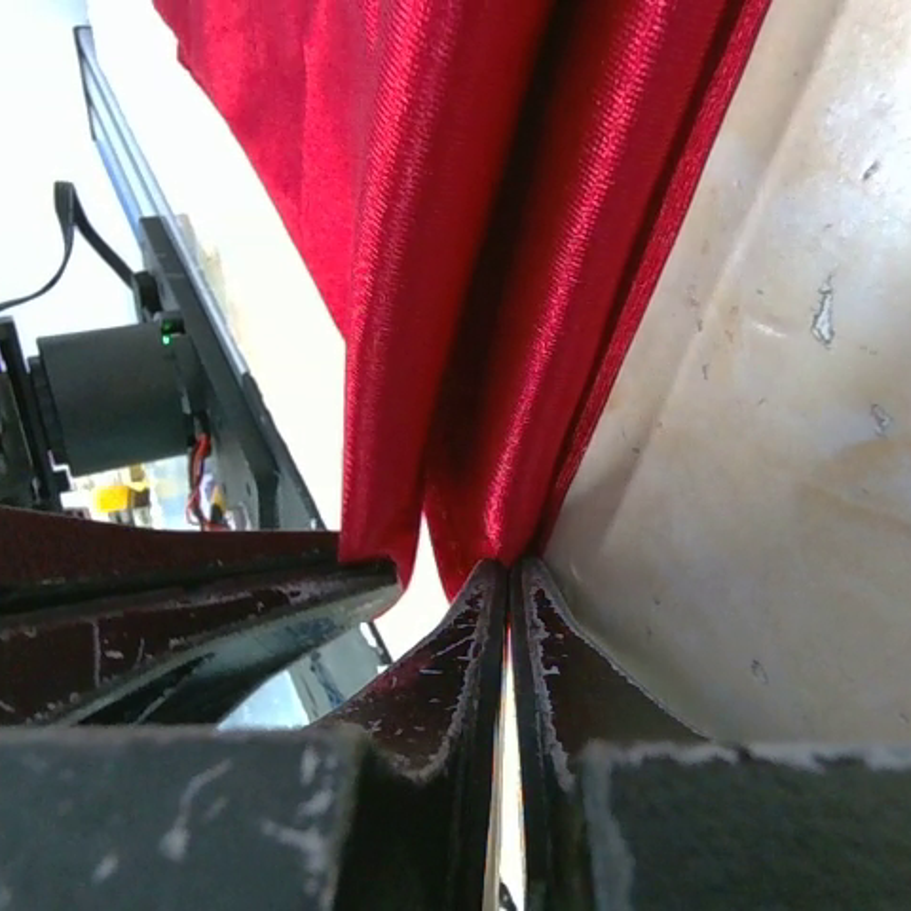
Q1. How far are the pincers' tips from the cloth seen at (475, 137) in inches? Digits only.
A1. 3

